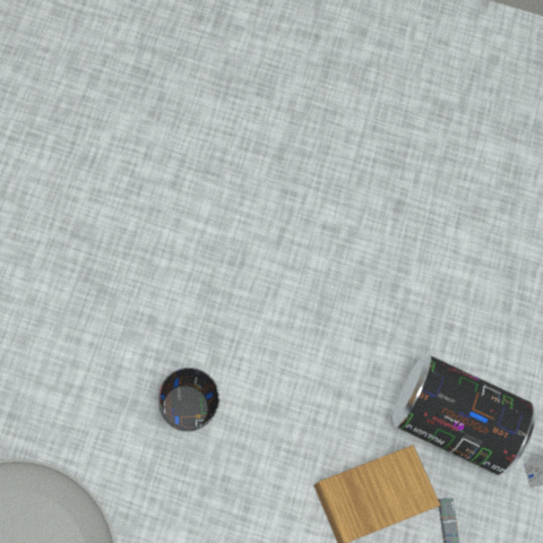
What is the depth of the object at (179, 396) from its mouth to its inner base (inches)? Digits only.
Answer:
2
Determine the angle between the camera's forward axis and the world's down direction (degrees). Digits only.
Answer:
21
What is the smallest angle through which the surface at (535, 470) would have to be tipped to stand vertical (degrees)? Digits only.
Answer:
0
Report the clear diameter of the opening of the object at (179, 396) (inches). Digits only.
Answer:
2
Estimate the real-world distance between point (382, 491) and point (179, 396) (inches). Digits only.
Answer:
8
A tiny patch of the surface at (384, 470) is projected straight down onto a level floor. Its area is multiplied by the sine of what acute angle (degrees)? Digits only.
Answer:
90
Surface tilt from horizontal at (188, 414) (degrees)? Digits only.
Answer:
0
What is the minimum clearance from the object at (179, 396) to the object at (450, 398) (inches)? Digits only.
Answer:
6
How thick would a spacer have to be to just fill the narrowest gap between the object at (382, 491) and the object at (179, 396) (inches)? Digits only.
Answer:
4
